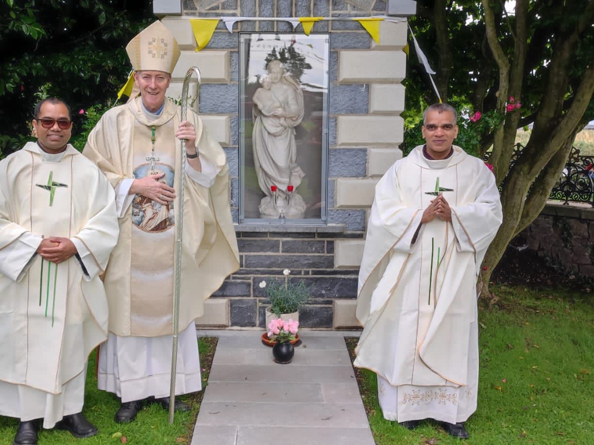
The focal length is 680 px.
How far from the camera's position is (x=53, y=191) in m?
3.42

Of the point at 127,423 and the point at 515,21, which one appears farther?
the point at 515,21

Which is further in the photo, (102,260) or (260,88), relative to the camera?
(260,88)

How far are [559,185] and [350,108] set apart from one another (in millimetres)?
4285

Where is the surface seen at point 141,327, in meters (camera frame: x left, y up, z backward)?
(0.88, -0.60, -3.83)

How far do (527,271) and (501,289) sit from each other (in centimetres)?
87

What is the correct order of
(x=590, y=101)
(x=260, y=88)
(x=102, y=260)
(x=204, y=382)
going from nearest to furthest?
(x=102, y=260), (x=204, y=382), (x=260, y=88), (x=590, y=101)

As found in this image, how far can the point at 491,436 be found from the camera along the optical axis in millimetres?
3922

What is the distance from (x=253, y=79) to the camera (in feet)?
18.3

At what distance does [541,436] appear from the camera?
13.1 ft

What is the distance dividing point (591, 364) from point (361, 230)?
208cm

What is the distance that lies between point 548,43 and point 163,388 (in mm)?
5688

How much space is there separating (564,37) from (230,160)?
3.26 metres

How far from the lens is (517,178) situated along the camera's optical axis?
6.64 metres

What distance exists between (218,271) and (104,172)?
39.5 inches

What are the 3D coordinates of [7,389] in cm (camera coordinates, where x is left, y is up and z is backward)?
(155, -90, -357)

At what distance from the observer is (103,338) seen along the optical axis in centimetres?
370

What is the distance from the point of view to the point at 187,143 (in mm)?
3737

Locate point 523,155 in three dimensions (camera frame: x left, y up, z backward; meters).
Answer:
(-2.23, 0.66, -6.77)

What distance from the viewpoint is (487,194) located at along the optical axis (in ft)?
12.7

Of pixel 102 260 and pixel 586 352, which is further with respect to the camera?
pixel 586 352

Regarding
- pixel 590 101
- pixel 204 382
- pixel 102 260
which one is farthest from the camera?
pixel 590 101

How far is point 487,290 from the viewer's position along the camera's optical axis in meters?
6.89
